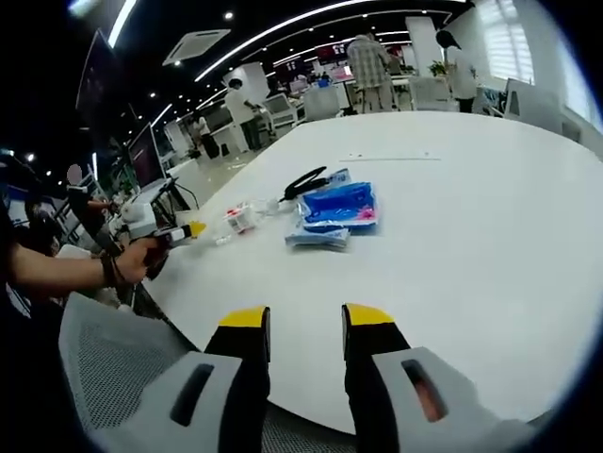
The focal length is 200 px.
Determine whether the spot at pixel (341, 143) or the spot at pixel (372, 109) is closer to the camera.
the spot at pixel (341, 143)
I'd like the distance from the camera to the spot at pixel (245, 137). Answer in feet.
about 11.8 feet
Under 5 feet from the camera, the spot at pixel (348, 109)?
no
